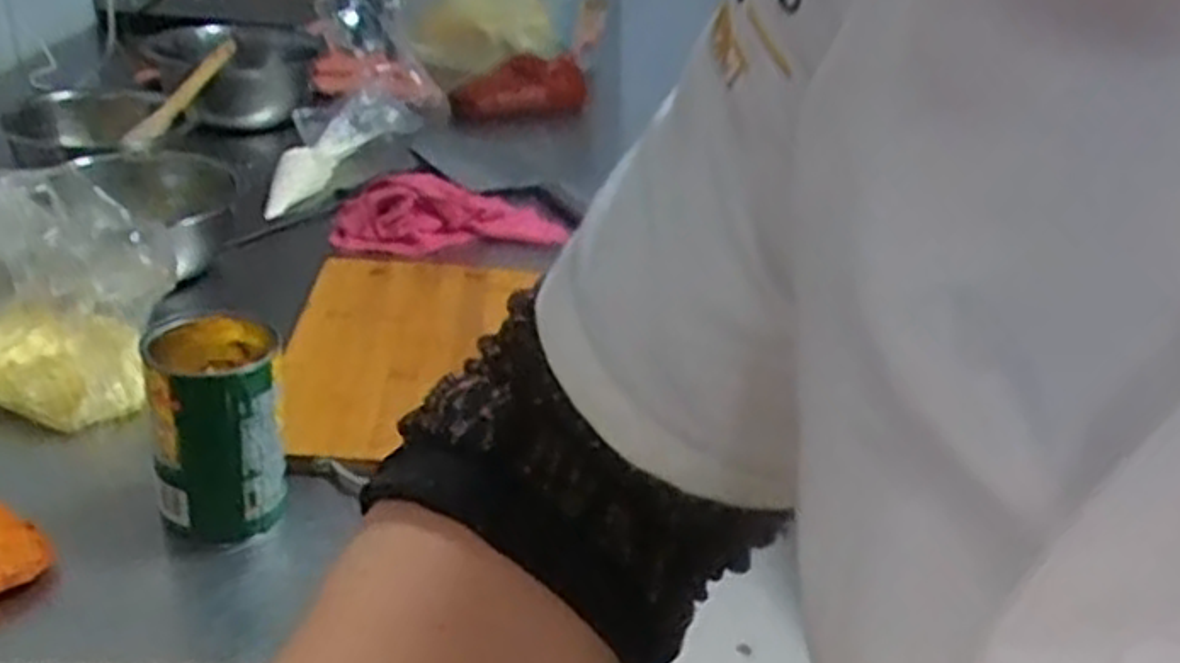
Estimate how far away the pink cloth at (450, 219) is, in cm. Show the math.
Edge pixels: (328, 238), (563, 219)
Real size ≈ 21.7 cm
Size in the image = √((563 - 328)² + (238 - 219)²) = 236 px
Focal length ≈ 1120 px
Depth = focal length × real size / size in the image = 1120 × 21.7 / 236 = 103.0 cm
